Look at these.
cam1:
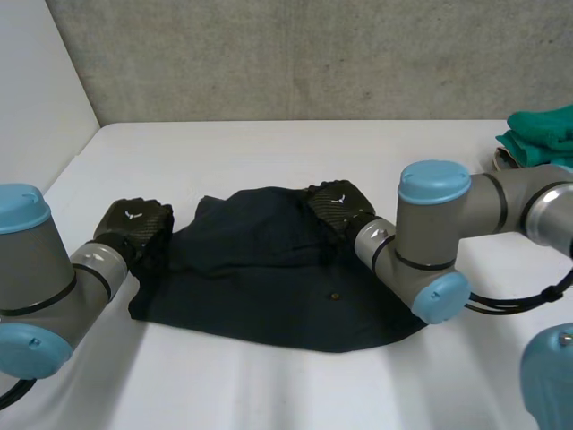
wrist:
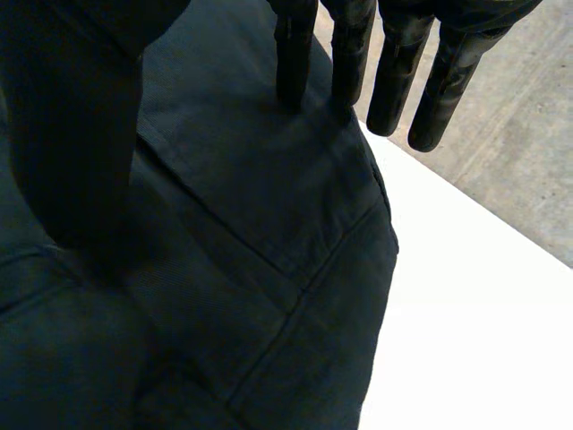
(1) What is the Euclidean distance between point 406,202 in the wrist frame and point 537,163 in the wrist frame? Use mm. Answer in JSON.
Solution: {"value_mm": 262}
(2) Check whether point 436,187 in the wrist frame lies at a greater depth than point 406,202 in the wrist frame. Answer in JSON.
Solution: {"value": true}
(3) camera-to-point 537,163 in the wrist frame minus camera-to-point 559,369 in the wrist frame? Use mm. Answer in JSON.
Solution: {"value_mm": 258}
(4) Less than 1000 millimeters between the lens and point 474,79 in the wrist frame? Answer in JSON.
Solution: {"value": true}
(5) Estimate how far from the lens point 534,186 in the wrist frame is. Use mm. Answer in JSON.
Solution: {"value_mm": 484}
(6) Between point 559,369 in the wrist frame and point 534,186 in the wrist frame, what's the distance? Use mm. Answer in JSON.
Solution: {"value_mm": 343}
